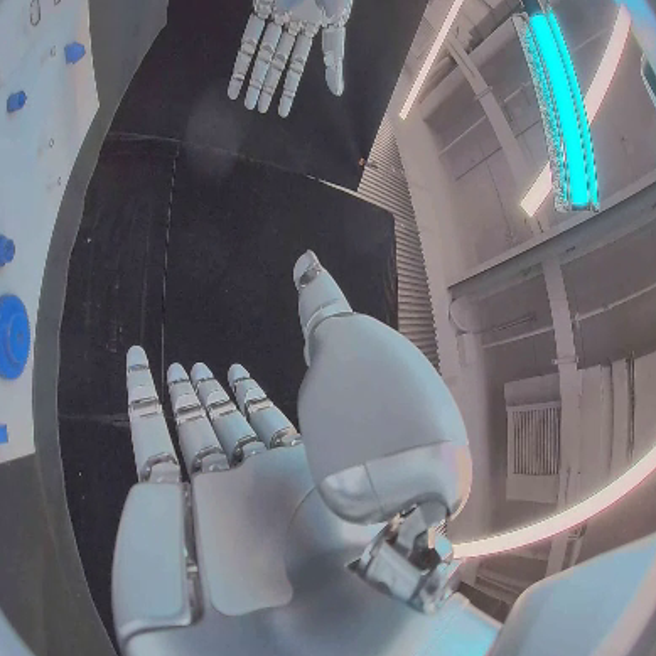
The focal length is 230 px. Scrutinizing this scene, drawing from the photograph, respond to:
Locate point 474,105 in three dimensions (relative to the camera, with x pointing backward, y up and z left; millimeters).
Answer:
(-1837, 2018, -1769)

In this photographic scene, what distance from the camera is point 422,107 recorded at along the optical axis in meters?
2.202

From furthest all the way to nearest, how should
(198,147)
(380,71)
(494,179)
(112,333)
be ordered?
(494,179), (380,71), (198,147), (112,333)

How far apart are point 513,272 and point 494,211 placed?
0.975 metres

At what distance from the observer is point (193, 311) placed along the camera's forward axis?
70.0cm

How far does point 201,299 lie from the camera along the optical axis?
71.2 centimetres

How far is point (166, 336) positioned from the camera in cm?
64.9

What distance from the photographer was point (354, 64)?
0.812 meters

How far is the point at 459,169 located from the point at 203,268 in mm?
2957

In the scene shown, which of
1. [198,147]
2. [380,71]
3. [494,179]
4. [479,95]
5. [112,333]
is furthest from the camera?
[494,179]

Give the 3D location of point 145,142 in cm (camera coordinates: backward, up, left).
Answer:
(-52.2, 51.5, 63.0)

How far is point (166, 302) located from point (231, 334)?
0.821 feet

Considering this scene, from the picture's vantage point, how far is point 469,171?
7.242 feet

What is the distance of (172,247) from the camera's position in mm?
651

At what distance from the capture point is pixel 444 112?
2.153 m

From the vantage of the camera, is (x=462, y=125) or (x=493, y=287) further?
(x=462, y=125)

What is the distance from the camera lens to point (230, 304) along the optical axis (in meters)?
0.759

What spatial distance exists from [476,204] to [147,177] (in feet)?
9.731

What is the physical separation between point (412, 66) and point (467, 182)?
1.267 m

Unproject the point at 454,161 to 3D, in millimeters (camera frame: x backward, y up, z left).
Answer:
(-2302, 1628, -1616)

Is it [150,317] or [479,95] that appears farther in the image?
[479,95]

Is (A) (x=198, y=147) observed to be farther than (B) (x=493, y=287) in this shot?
No

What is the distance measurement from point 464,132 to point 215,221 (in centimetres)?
290.9
